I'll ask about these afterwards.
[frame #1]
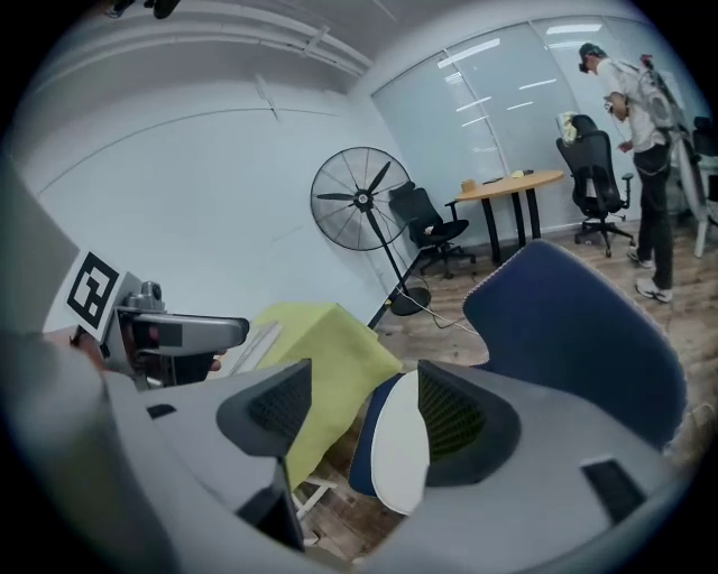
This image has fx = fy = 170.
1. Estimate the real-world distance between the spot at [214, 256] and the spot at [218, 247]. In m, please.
0.06 meters
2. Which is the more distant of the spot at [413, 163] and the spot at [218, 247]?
the spot at [413, 163]
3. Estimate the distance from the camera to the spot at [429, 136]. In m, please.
1.75 meters
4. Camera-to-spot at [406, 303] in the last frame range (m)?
1.73 meters
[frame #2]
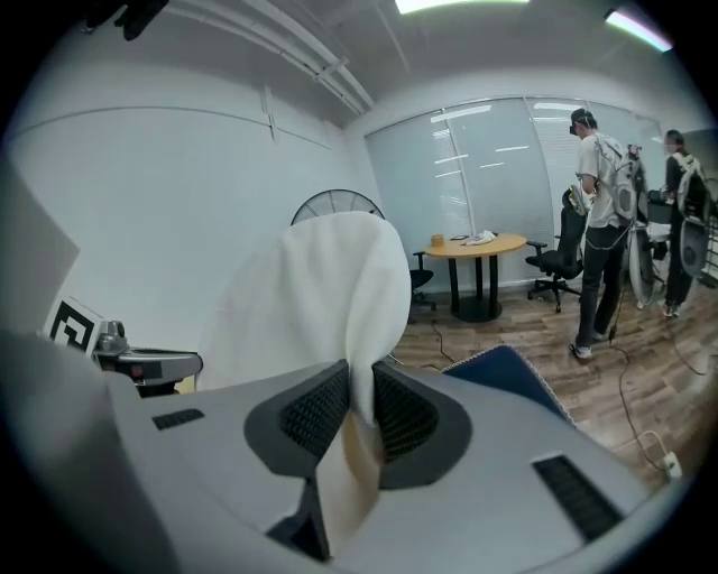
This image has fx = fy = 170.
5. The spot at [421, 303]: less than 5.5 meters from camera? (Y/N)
Y
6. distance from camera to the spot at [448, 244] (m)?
1.80 meters
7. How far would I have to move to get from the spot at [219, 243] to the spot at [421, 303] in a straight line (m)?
2.21 meters
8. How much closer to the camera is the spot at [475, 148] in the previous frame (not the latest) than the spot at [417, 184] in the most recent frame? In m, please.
0.65 meters
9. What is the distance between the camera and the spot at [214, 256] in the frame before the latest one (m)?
0.76 meters
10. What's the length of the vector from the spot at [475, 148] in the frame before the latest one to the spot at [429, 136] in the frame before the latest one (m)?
0.62 meters
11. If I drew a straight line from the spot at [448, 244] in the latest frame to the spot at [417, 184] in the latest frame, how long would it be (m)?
1.07 meters
